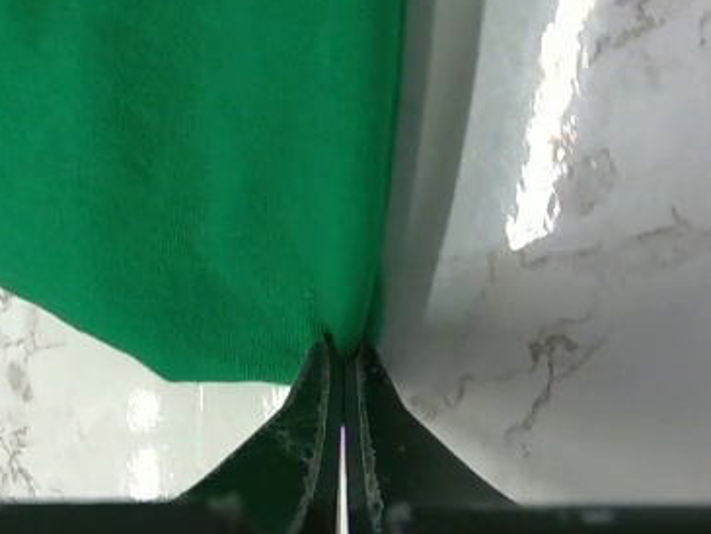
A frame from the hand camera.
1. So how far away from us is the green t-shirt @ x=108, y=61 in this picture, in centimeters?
About 15.7 centimeters
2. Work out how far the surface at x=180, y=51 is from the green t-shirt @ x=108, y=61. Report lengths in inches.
About 0.7 inches
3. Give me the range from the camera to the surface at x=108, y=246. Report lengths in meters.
About 0.172 meters
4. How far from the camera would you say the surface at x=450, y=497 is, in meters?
About 0.078 meters
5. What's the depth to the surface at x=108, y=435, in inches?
About 8.6 inches
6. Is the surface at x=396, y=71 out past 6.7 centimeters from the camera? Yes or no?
Yes
